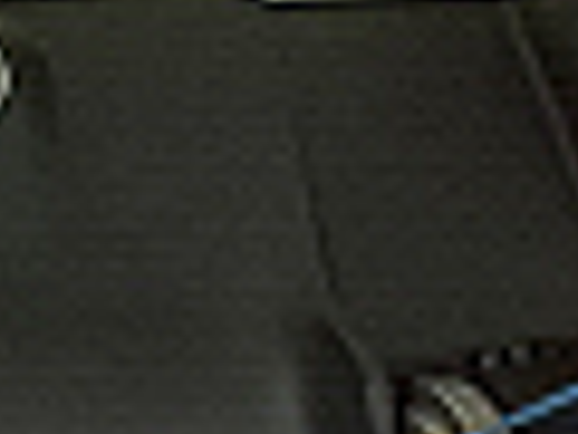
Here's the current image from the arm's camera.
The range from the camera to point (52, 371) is forty centimetres.
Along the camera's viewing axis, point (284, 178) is forty-five centimetres out.
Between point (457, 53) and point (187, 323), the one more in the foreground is point (187, 323).
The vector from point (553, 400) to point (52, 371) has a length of twenty-two centimetres.
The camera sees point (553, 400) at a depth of thirty-three centimetres.
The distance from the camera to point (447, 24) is fifty-six centimetres.
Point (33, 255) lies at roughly forty-two centimetres from the camera.
